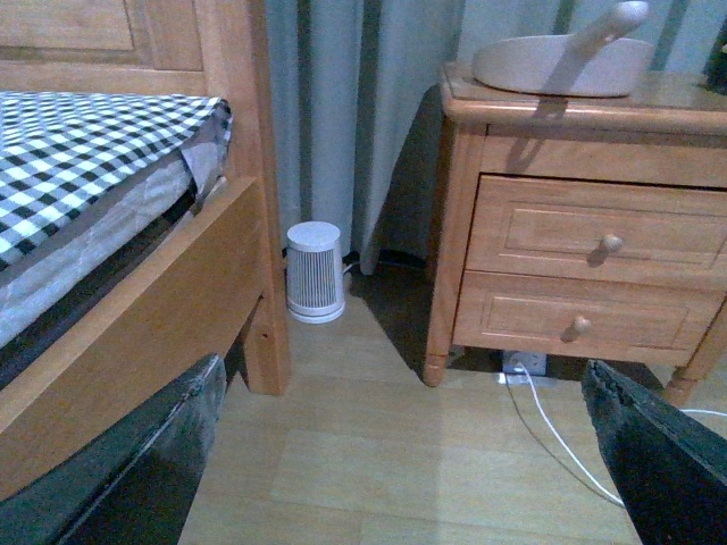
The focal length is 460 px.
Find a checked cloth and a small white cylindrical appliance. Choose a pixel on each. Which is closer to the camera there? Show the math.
Checked cloth: at (69, 144), depth: about 34.5 cm
Small white cylindrical appliance: at (316, 301), depth: about 95.5 cm
Comparison: 34.5 < 95.5
Answer: checked cloth
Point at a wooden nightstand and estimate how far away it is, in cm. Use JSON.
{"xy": [579, 226], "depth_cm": 59.9}
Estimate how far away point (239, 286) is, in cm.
54.2
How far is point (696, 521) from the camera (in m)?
0.071
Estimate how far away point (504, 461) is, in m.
0.691
